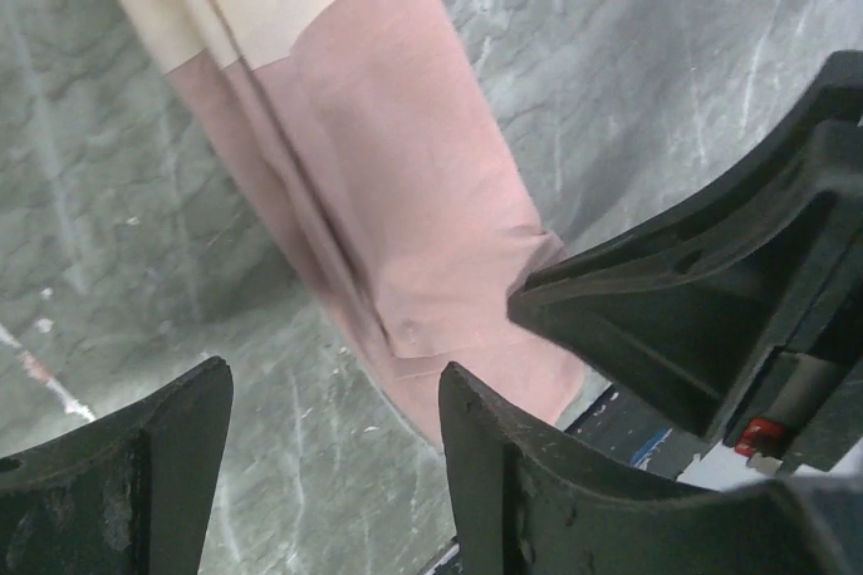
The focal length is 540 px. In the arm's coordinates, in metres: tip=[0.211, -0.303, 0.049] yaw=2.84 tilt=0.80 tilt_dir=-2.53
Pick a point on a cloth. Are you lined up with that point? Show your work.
Cloth: at (328, 91)
Going straight down, the gripper lands at: (278, 330)
Offset right in the image: about 0.013 m
Offset up in the image: about 0.074 m
Image right, in the arm's axes = (cos(yaw), sin(yaw)) = (cos(2.84), sin(2.84)) = (-0.955, 0.297)
Image up, in the arm's axes = (-sin(yaw), cos(yaw)) = (-0.297, -0.955)
Move = offset right * image right + offset up * image up = 0.013 * (-0.955, 0.297) + 0.074 * (-0.297, -0.955) = (-0.034, -0.067) m
New position = tip + move = (0.211, -0.303) + (-0.034, -0.067) = (0.177, -0.370) m
Distance to move = sqrt((-0.034)^2 + (-0.067)^2) = 0.075 m
Lined up (within 0.02 m)? 0.075 >= 0.02, so no
